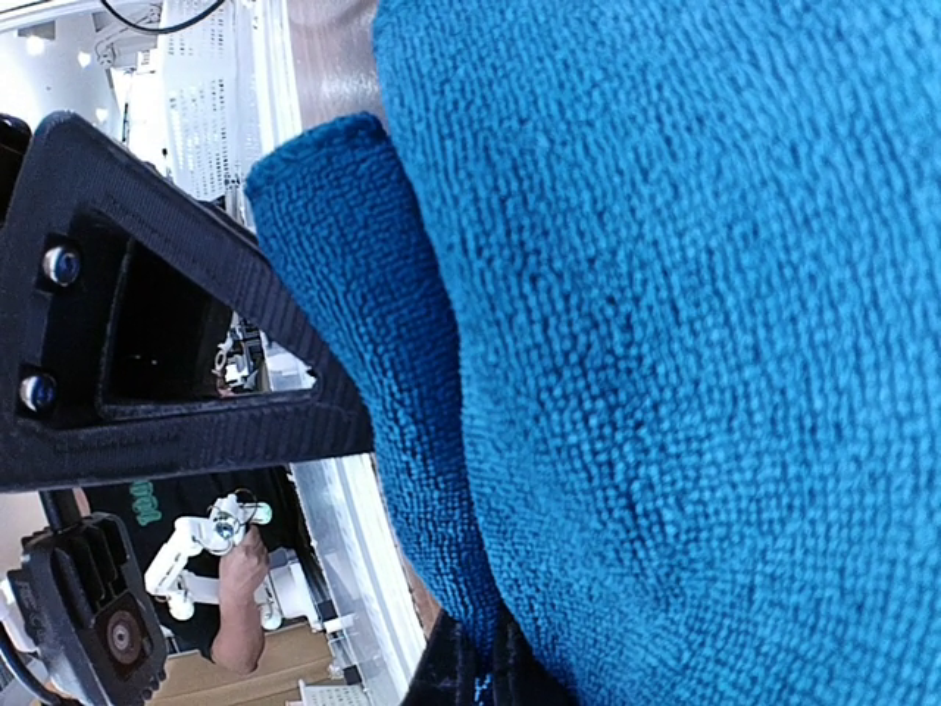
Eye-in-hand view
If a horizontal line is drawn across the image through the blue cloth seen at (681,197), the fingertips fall below it.
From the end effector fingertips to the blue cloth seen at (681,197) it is 87 millimetres.
